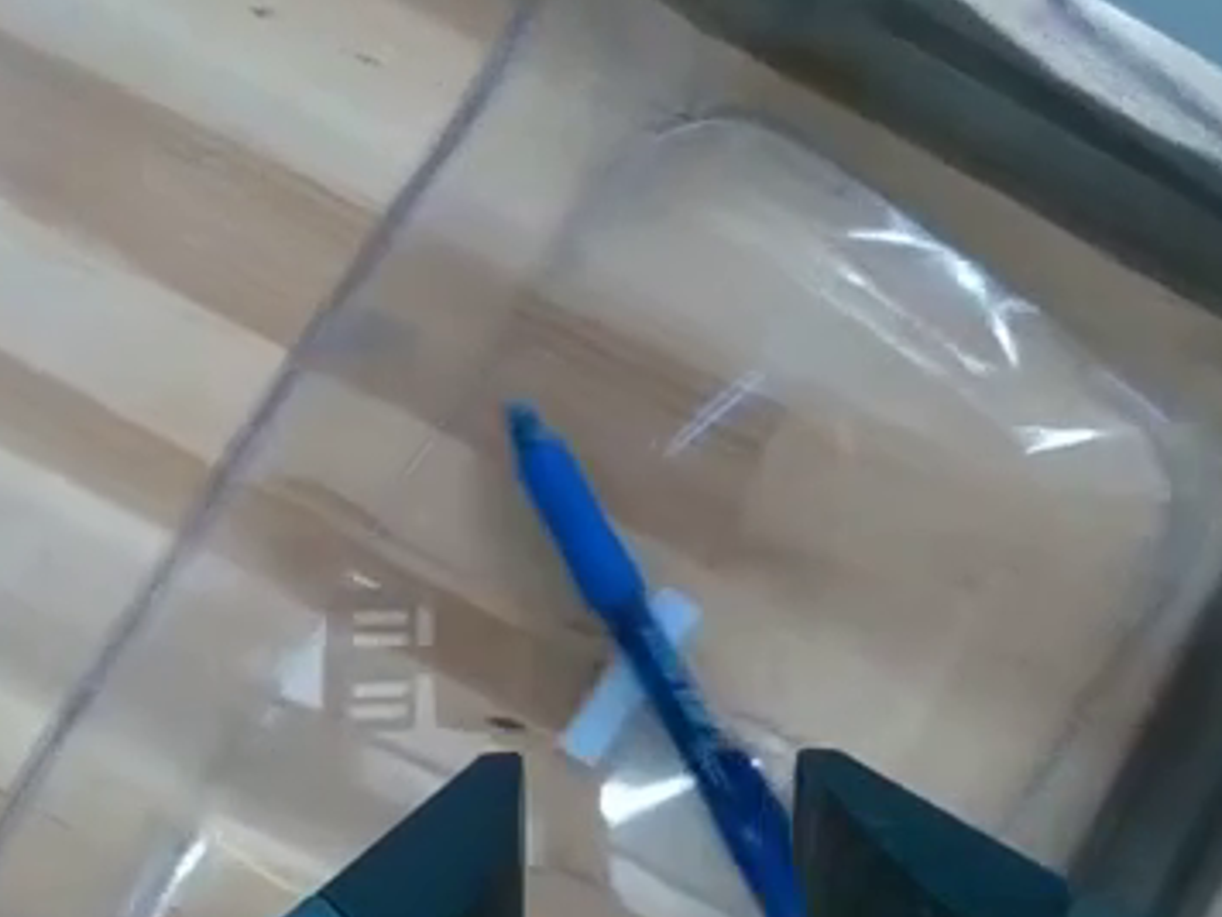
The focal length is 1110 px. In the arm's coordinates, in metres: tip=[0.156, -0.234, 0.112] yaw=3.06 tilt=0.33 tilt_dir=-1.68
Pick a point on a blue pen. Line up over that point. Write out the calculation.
Blue pen: at (657, 664)
Going straight down, the gripper lands at: (613, 677)
Gap right in the picture ≈ 0.008 m
Gap up in the picture ≈ 0.003 m
Picture right, in the arm's axes = (cos(yaw), sin(yaw)) = (cos(3.06), sin(3.06)) = (-0.997, 0.082)
Picture up, in the arm's axes = (-sin(yaw), cos(yaw)) = (-0.082, -0.997)
Move = gap right × picture right + gap up × picture up = 0.008 × (-0.997, 0.082) + 0.003 × (-0.082, -0.997) = (-0.008, -0.002) m
Goal = tip + move = (0.156, -0.234) + (-0.008, -0.002) = (0.148, -0.236) m
Distance to move = √((-0.008)² + (-0.002)²) = 0.008 m
Already lined up (within 0.02 m)? 0.008 < 0.02, so yes
